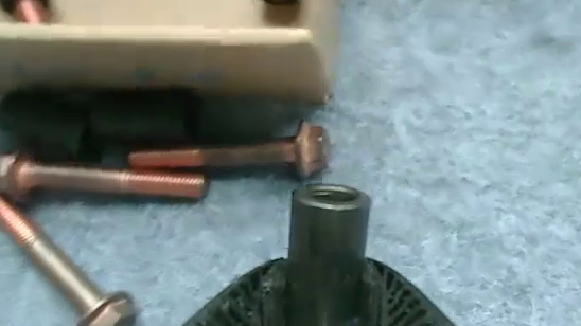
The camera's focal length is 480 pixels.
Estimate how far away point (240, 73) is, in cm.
15.9
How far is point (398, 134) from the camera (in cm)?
17.9
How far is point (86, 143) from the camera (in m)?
0.174
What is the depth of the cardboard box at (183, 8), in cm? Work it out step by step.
True span ≈ 11.6 cm
Endpoints: (54, 3), (337, 15)
Apparent span = sqrt((337 - 54)^2 + (15 - 3)^2) = 283 px
Depth = focal length * true span / apparent span = 480 * 11.6 / 283 = 19.7 cm
